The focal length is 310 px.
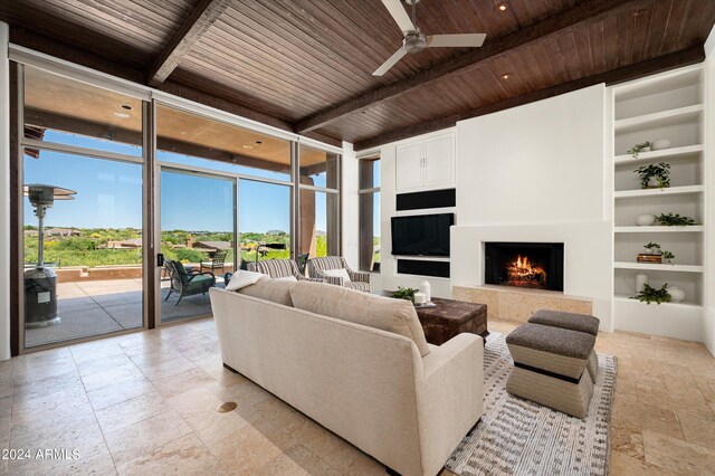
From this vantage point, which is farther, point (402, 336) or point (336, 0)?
point (336, 0)

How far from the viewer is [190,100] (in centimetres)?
436

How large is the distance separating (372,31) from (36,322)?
4.72 metres

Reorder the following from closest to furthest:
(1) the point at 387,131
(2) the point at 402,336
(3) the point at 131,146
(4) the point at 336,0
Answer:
(2) the point at 402,336 < (4) the point at 336,0 < (3) the point at 131,146 < (1) the point at 387,131

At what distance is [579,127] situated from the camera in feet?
13.4

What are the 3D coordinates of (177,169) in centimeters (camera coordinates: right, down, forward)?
(-252, -96, 434)

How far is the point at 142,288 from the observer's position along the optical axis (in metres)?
4.01

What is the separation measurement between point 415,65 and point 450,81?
649 millimetres

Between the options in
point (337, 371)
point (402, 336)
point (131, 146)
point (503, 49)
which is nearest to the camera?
point (402, 336)

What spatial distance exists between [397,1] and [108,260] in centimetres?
420

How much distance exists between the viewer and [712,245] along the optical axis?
3.25 metres

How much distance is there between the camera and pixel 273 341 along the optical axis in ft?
6.91

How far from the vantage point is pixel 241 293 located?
101 inches

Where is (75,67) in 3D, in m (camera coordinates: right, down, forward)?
(-3.12, -1.88, 3.44)

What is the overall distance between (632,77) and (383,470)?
5.01 m

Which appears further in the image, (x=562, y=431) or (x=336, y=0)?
(x=336, y=0)

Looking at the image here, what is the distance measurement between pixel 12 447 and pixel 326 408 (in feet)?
5.95

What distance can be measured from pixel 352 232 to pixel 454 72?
13.0 feet

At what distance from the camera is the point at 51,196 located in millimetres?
3402

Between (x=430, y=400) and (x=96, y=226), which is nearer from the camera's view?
(x=430, y=400)

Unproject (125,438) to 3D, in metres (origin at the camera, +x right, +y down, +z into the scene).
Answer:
(-1.39, 1.20, 1.86)

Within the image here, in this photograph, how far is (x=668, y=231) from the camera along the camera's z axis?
3.82 meters

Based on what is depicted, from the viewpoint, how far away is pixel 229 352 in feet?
8.84
